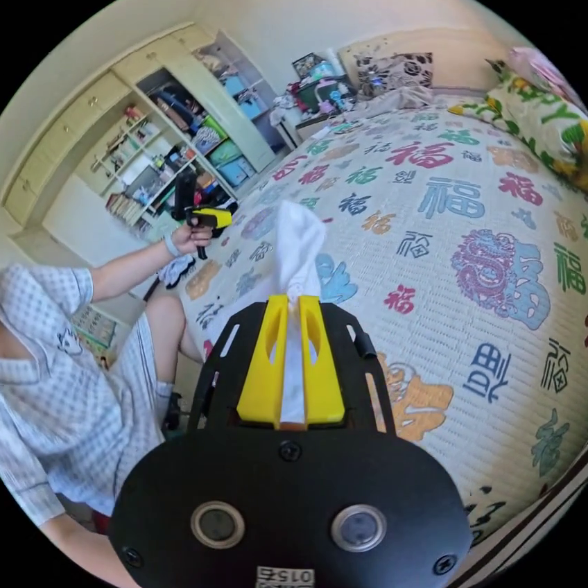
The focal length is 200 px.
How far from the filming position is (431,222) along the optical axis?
1.140 feet

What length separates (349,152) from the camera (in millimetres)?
745

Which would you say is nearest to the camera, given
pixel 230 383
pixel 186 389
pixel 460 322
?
pixel 230 383

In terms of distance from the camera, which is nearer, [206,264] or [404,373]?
[404,373]

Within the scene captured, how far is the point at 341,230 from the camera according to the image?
0.475 meters

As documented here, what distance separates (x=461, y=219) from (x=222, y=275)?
0.735m

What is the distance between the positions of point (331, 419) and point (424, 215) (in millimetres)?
472

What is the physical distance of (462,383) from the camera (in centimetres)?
19.6

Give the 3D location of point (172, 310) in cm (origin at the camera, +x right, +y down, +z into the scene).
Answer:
(-47.2, 6.2, 67.3)

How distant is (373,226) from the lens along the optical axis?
428 millimetres

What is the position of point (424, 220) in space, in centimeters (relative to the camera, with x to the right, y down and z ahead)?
(28.7, -16.6, 36.1)

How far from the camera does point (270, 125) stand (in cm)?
243.3

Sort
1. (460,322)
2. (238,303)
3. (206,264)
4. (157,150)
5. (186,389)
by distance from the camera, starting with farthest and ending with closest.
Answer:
(157,150)
(186,389)
(206,264)
(238,303)
(460,322)

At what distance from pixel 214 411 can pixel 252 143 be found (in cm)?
338.2

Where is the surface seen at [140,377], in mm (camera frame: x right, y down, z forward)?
(-481, 255, 465)

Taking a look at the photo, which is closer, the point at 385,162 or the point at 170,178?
the point at 385,162

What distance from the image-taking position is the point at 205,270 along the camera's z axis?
31.93 inches

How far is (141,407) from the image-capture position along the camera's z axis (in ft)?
1.313

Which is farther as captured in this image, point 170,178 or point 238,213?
point 170,178

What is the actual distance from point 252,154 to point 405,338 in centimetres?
324.8

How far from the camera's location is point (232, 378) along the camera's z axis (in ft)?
0.227

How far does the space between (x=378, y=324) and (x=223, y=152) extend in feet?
10.334

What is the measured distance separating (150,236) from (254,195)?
2.217 metres
